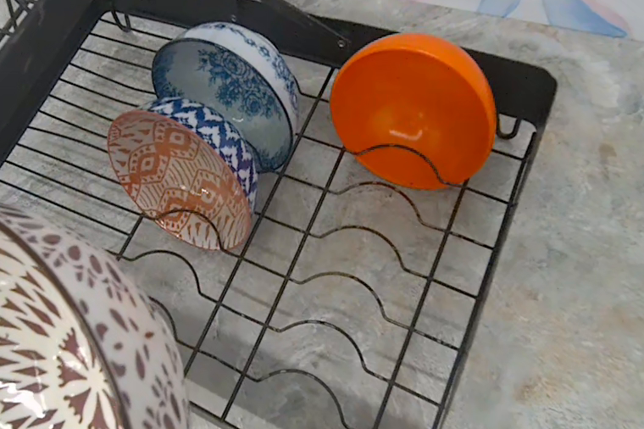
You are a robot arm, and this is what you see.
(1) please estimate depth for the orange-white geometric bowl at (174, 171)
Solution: 440 mm.
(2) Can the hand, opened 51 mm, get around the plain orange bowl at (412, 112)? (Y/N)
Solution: N.
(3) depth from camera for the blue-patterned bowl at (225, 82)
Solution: 453 mm.
